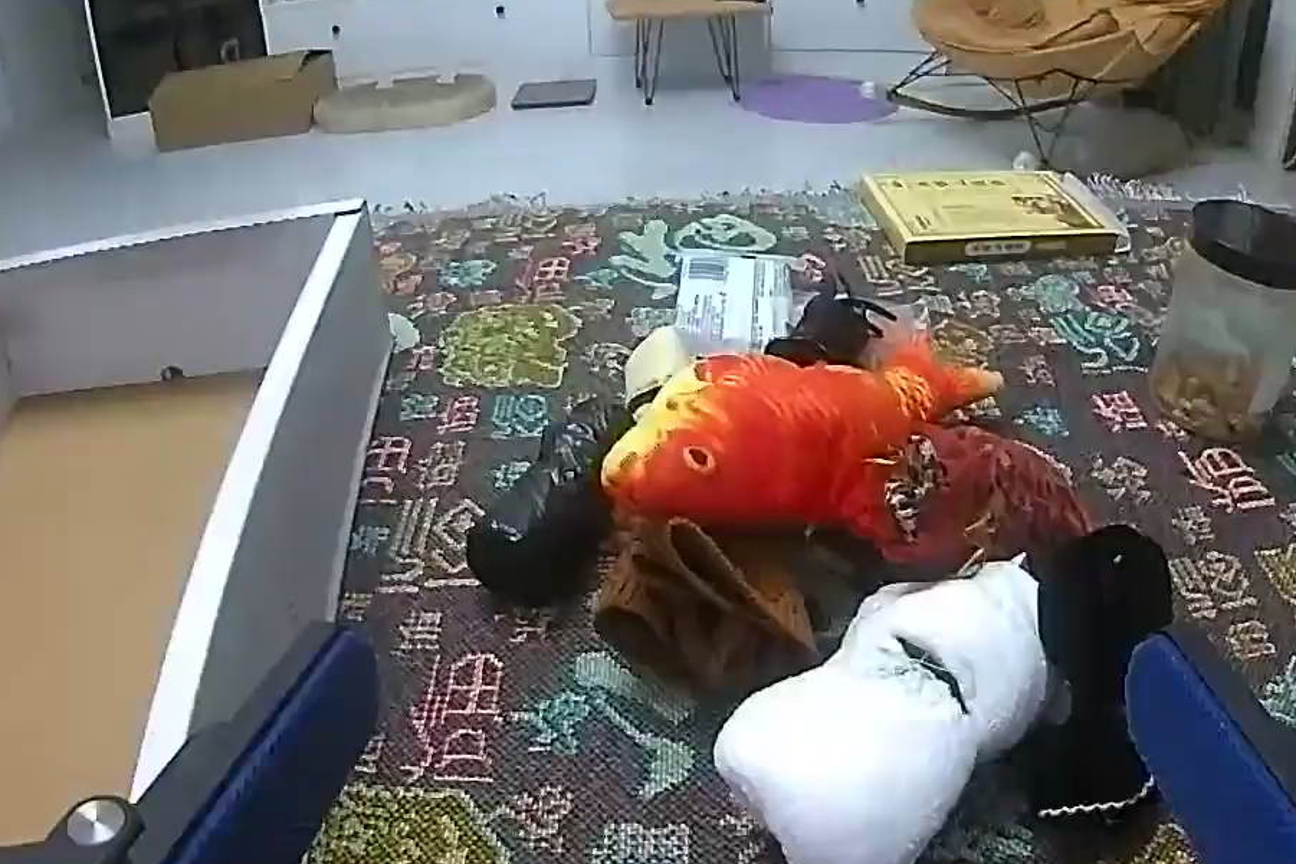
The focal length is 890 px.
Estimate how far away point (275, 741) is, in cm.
7.7
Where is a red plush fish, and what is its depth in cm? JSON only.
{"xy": [747, 440], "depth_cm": 31.5}
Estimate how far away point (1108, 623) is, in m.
0.27
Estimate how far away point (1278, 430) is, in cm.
45.3
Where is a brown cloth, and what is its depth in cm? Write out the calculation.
Location: (699, 608)
Edges: (601, 586), (811, 626)
Size in pixels = √((811 - 601)² + (626 - 586)²) = 214 px
Physical size ≈ 7.7 cm
Depth = focal length · physical size / size in pixels = 890 · 7.7 / 214 = 32.0 cm
